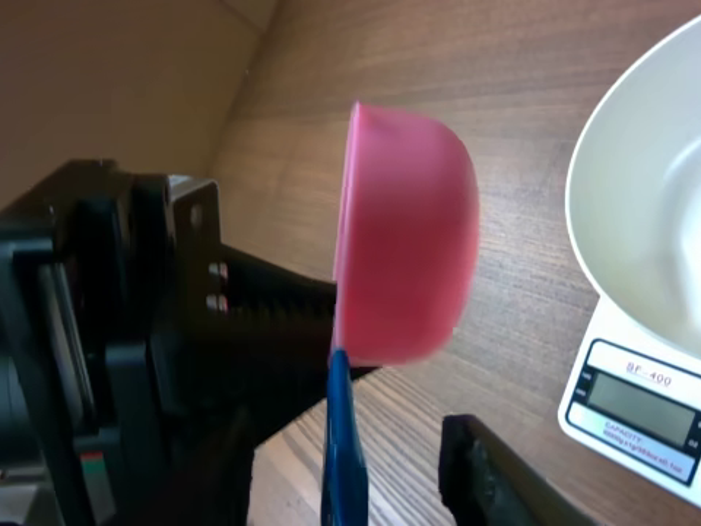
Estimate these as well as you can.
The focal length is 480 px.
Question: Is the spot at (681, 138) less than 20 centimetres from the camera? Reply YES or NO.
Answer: NO

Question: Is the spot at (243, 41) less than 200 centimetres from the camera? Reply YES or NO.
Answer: YES

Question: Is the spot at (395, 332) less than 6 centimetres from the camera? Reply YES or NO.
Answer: NO

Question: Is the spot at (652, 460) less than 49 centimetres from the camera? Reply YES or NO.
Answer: YES

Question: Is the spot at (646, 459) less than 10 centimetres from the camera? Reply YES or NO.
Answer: NO

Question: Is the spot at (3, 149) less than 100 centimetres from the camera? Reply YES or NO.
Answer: YES

